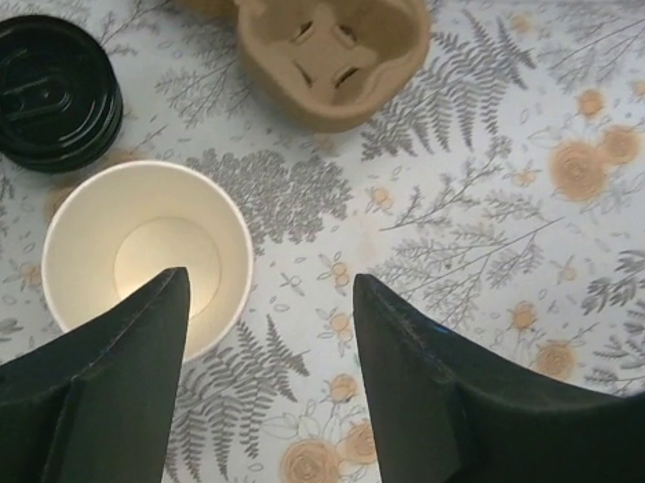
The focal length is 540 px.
what is distance of pixel (3, 141) to the camera
(Unit: cm)
Answer: ~29.9 cm
Tell me the distance from the viewpoint to pixel (68, 242). (Unit: cm)
Answer: ~23.0 cm
Say whether pixel (261, 264) is located less than 30 cm from the camera that shot this. Answer yes or no.
Answer: No
Depth reading at pixel (258, 313)? (Unit: cm)
Answer: ~36.9 cm
So is pixel (104, 219) further from the camera than 60 cm, would you say? Answer yes or no.
Answer: No
